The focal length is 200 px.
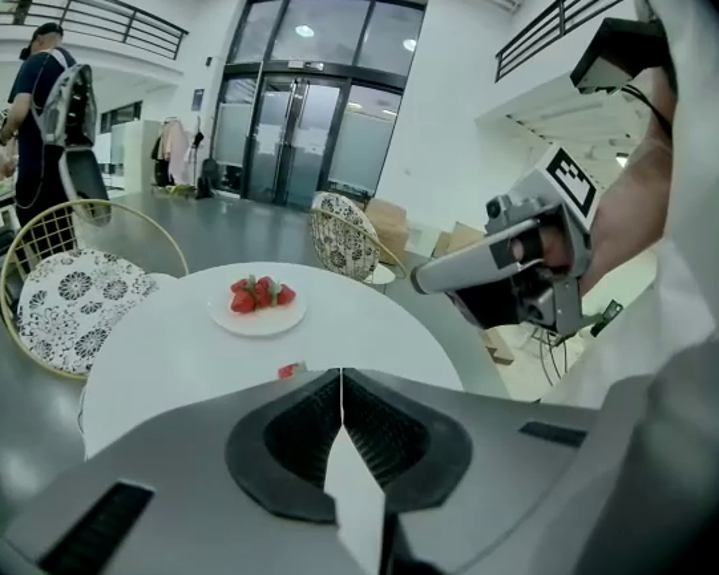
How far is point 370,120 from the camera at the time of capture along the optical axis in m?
2.746

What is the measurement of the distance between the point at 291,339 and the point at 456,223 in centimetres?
351.6

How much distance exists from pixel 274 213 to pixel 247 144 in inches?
60.81

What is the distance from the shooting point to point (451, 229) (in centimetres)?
320.8

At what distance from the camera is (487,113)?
2254mm

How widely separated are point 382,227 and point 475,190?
6.487 feet

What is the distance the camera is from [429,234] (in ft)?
10.495

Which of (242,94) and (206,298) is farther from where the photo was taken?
(242,94)

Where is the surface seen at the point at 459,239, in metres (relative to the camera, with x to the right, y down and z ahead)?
(1.620, -0.751, 3.063)

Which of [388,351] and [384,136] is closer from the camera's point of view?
[388,351]

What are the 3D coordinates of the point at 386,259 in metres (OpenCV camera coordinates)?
(0.329, -0.341, 2.452)

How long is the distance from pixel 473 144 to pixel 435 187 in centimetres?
96.8

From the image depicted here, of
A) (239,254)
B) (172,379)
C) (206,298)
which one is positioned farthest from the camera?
(239,254)

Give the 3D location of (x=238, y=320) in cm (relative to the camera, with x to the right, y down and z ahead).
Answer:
(-16.5, 4.8, 24.7)

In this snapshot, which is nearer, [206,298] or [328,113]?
[206,298]

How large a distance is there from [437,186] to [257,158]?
328.9 centimetres

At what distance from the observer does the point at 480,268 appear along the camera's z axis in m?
0.143

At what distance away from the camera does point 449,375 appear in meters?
0.287

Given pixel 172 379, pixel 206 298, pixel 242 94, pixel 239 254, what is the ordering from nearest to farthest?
pixel 172 379, pixel 206 298, pixel 239 254, pixel 242 94

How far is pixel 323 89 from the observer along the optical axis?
8.117ft

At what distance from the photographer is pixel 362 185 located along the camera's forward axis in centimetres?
329.0

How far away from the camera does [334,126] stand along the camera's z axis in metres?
2.805

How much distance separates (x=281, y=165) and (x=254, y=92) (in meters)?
1.570
